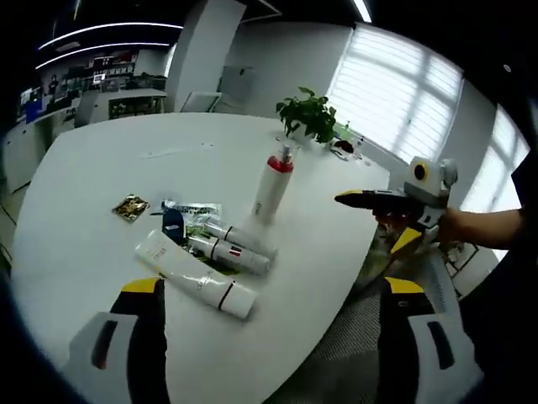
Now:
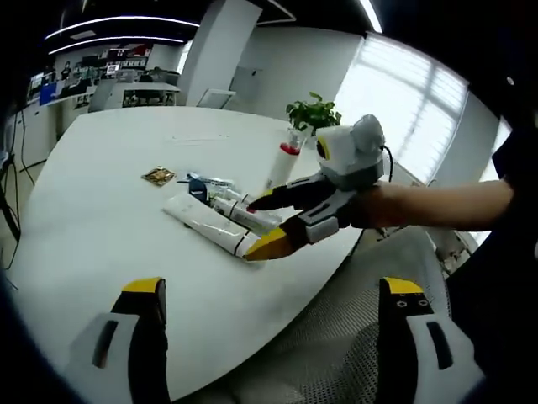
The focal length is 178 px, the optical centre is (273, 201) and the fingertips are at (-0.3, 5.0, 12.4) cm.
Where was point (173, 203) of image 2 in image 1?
[144, 248]
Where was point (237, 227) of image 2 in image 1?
[220, 276]
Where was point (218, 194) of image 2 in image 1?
[196, 228]
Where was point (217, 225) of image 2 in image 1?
[196, 274]
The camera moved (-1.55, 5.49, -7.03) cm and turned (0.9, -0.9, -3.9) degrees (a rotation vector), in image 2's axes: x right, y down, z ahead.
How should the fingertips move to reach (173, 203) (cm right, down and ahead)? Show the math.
Same point in image 1: (144, 248)
Lens distortion: too large to triangulate
Estimated depth ≈ 28.6 cm
Right of the camera ≈ -18.0 cm
Down from the camera ≈ 0.3 cm
Offset = (right, down, depth) − fingertips = (-18.0, 0.3, 28.6) − (-0.3, 5.0, 12.4) = (-17.7, -4.7, 16.2) cm
Would the fingertips close on that exact spot? no
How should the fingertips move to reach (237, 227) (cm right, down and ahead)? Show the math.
Same point in image 1: (220, 276)
Lens distortion: too large to triangulate
Estimated depth ≈ 27.0 cm
Right of the camera ≈ -5.5 cm
Down from the camera ≈ 4.1 cm
Offset = (right, down, depth) − fingertips = (-5.5, 4.1, 27.0) − (-0.3, 5.0, 12.4) = (-5.2, -0.9, 14.6) cm
Would the fingertips close on that exact spot? no
